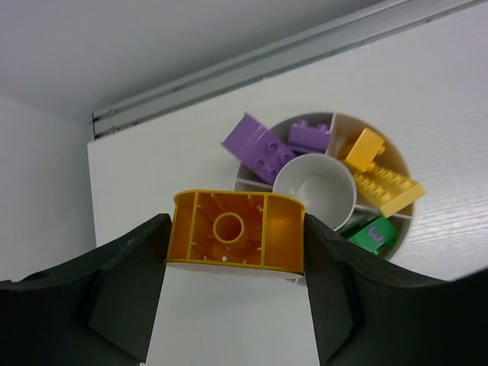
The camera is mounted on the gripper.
**After releasing the green brick @ x=370, y=235, which way in the camera image should the wrist move to get to the orange brick @ x=229, y=238, right or left?
1: left 2: right**
1

**Turn the photo upside down with a half-turn. Is the orange-yellow brick @ x=364, y=149 then to the left or right of the orange brick @ x=229, y=238?
1: right 2: left**
2

**Facing the same way as the lens, would the orange-yellow brick @ x=364, y=149 be off to your left or right?
1: left 2: right**
2

**Pushed sideways the short way to the frame's border, which border does the green brick @ x=370, y=235 hit, left or right?
1: right 2: left**
1

